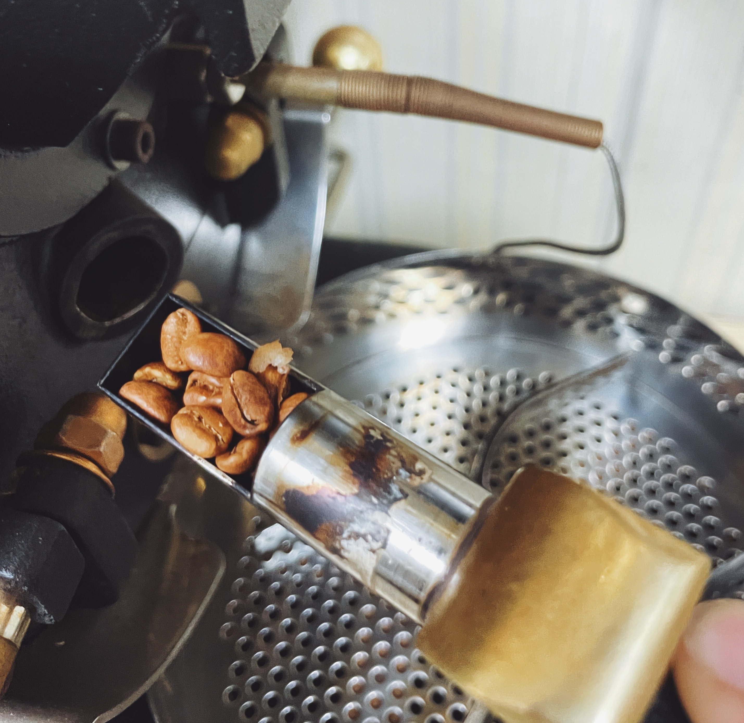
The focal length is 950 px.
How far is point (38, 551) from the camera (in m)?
0.15
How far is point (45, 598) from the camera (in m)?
0.15
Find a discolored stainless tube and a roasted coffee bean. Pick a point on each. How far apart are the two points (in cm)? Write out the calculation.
Discolored stainless tube: at (367, 498), depth ~ 15.3 cm
Roasted coffee bean: at (272, 369), depth ~ 16.3 cm
Offset in the image plane ~ 2.7 cm
Depth offset = 16.3 - 15.3 = 1.0 cm
Total distance = sqrt(offset in the image plane**2 + depth offset**2) = sqrt(2.7**2 + 1.0**2) = 2.9 cm
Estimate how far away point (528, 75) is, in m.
0.27
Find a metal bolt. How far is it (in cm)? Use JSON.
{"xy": [130, 140], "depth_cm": 16.2}
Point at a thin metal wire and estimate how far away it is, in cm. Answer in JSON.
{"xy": [579, 248], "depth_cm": 24.6}
